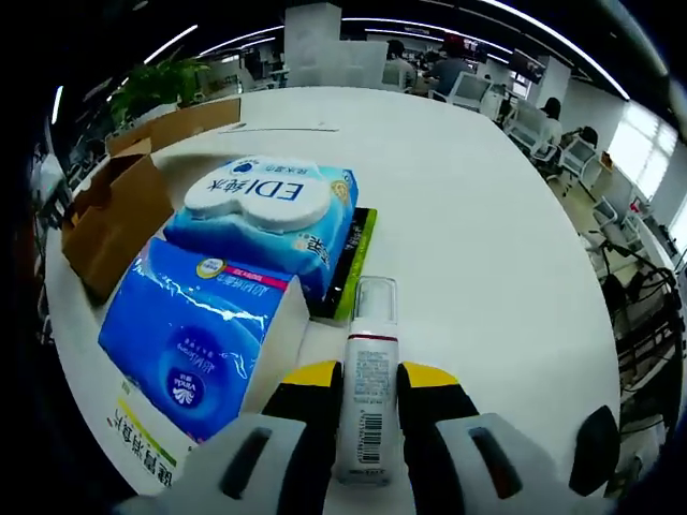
Depth to the spot at x=229, y=197, please. [centimeters] Answer: 12.4 centimetres
Check whether the distance from the camera to the spot at x=452, y=307 exceeds 8.1 centimetres. Answer: yes
How much distance separates the camera from the spot at x=342, y=184? [centimeters] Answer: 16.0 centimetres
What's the range from the camera to the spot at x=223, y=391? [centimeters] Answer: 6.6 centimetres
Find how much deeper the spot at x=352, y=69 is than the spot at x=236, y=408 in this image. [centimeters] Answer: 196.1 centimetres
